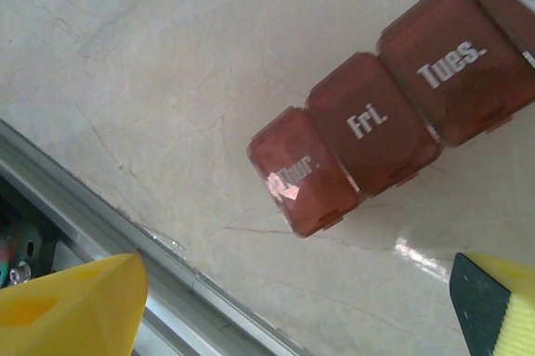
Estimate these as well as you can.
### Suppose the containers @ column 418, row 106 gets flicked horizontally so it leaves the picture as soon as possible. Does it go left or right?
right

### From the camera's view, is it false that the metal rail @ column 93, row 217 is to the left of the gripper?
no

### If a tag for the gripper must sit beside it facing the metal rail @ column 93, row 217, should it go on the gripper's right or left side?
left

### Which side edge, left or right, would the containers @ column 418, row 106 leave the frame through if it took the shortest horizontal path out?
right

